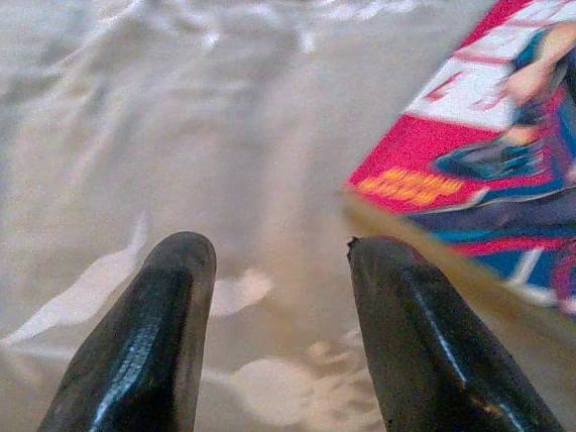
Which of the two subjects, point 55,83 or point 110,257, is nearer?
point 110,257

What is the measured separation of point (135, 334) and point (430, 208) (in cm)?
10.3

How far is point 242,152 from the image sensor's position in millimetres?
162

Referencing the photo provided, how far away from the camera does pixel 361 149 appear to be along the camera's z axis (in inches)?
6.16

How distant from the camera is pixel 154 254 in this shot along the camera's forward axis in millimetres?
81

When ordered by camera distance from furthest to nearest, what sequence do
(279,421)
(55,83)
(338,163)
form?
1. (55,83)
2. (338,163)
3. (279,421)

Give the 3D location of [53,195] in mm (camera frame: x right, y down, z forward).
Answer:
(-97, -8, 163)

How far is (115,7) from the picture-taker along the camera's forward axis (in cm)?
21.1

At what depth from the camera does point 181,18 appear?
0.662 ft

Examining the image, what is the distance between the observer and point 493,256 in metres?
0.122

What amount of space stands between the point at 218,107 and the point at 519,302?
0.435 feet

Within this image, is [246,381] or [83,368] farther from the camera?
[246,381]

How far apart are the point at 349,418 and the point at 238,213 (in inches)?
3.08

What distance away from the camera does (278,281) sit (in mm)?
139

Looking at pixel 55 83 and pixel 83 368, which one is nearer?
pixel 83 368

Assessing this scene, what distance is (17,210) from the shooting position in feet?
0.531

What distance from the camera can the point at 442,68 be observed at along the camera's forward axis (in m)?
0.165

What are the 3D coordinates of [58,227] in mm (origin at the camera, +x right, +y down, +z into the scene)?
(-91, 5, 156)

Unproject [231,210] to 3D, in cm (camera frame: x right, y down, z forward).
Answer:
(-2.1, -0.2, 15.2)

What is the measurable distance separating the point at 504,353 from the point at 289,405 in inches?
3.27

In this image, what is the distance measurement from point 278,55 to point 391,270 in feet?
0.447

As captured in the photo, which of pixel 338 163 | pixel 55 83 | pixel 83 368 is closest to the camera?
pixel 83 368
